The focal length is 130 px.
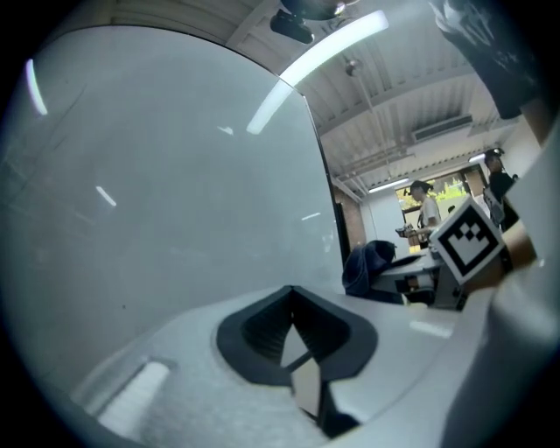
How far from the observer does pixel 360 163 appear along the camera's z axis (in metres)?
2.477

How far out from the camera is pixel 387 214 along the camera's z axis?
286.9 centimetres

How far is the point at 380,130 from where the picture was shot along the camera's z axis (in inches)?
61.83

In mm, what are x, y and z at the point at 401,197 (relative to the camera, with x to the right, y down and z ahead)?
(2910, -645, 2636)

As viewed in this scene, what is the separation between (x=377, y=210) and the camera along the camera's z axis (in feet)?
9.930

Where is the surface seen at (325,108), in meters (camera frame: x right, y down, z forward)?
(0.506, -1.379, 1.267)

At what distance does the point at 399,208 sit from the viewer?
8.756 ft

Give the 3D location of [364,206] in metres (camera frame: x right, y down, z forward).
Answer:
(2.173, -0.440, 3.256)

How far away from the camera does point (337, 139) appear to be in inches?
70.13

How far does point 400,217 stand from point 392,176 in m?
1.062

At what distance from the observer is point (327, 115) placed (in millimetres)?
1380

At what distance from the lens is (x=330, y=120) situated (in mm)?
1457

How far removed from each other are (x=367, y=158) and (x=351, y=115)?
4.622ft

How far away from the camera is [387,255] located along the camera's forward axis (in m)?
0.170

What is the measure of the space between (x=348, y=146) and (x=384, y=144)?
0.774 metres
